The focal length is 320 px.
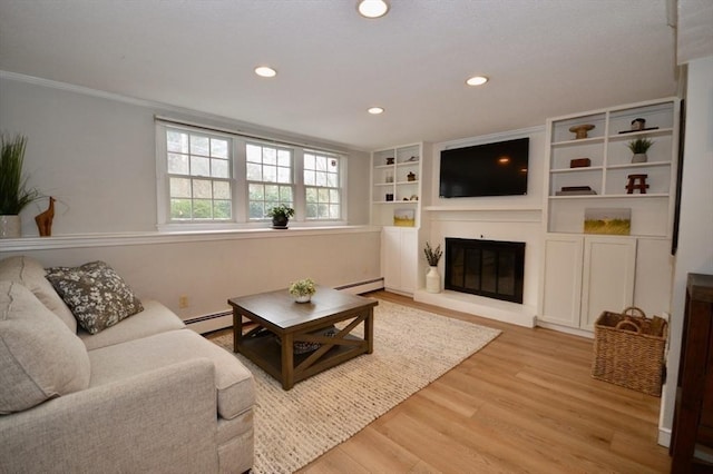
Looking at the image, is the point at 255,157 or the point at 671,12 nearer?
the point at 671,12

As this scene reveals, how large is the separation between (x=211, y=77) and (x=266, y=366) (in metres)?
2.19

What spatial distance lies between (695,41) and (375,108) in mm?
2132

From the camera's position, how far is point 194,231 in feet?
10.7

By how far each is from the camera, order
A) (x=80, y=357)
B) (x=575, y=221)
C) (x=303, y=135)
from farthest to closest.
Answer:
(x=303, y=135), (x=575, y=221), (x=80, y=357)

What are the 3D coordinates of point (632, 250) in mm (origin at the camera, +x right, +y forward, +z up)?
(2523, 2893, -127)

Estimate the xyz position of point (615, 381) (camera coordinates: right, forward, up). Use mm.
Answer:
(1906, 2326, -1062)

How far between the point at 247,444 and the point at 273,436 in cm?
33

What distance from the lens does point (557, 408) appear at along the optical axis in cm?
202

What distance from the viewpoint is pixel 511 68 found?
85.7 inches

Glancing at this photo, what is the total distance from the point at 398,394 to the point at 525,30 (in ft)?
7.64

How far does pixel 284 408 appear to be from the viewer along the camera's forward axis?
197 centimetres

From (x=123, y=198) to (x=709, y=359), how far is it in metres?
4.02

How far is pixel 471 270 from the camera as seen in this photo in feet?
14.3

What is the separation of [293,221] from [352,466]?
316cm

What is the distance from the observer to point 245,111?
10.5 feet

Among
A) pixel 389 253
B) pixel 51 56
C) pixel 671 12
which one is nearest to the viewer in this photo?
pixel 671 12

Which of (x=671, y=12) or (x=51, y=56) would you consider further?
(x=51, y=56)

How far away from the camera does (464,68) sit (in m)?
2.18

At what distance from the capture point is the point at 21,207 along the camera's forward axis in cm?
238

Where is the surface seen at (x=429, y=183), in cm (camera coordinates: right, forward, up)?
(106, 461, 79)

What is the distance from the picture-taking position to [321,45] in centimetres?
189

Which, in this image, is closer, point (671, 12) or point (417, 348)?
point (671, 12)
